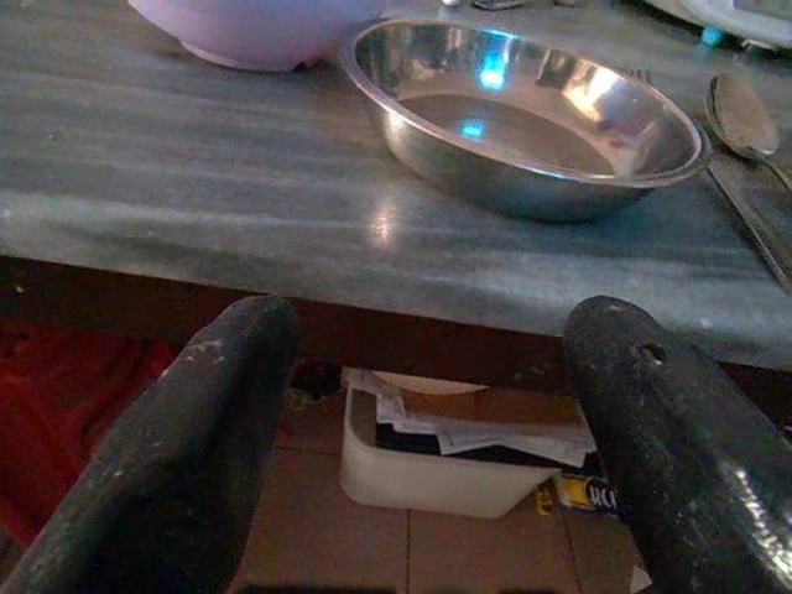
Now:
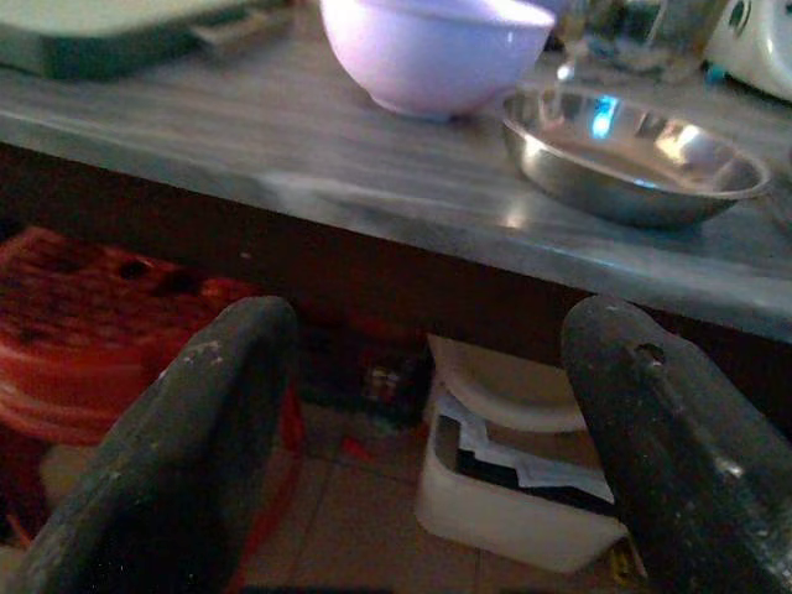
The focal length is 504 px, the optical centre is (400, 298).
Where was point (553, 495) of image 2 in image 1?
[478, 455]
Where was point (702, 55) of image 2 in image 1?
out of view
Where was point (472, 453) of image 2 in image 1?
[390, 426]
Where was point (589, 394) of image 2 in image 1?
on the gripper
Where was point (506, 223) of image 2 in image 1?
[365, 242]
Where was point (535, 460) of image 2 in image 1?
[456, 424]
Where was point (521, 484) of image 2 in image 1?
[444, 451]
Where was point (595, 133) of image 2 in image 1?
[487, 80]
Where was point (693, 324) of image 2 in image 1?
hidden
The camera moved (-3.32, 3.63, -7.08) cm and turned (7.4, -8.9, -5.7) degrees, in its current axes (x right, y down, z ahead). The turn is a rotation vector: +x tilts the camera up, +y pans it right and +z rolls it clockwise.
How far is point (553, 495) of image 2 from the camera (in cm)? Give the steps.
Match in image 1: (478, 455)
Lens distortion: small
Corrected for the turn = (478, 455) rotated by (-7.4, 8.9, 5.7) degrees = (546, 549)
Disparity in y = 549 - 495 = 54 px
Pixels from centre = 549 - 298 = 251 px
Depth = (focal length · move down - pixels from centre · move ahead) / disparity = (504 · 3.63 - 251 · (-7.08)) / 54 = (1829.52 - (-1777.08)) / 54 = 3606.6 / 54 = 66.8 cm
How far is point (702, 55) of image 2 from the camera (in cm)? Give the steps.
Match in image 1: out of view, so can't triangulate
Depth ≈ 64.0 cm
